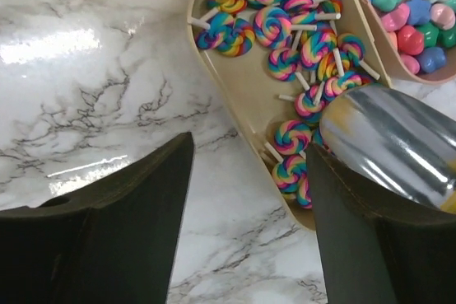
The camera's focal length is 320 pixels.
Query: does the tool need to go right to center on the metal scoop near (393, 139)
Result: Yes
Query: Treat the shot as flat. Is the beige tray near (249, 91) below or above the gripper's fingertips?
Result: Above
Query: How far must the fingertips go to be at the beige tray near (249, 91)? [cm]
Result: 8.3
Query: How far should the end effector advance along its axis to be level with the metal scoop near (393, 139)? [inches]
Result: 0.9
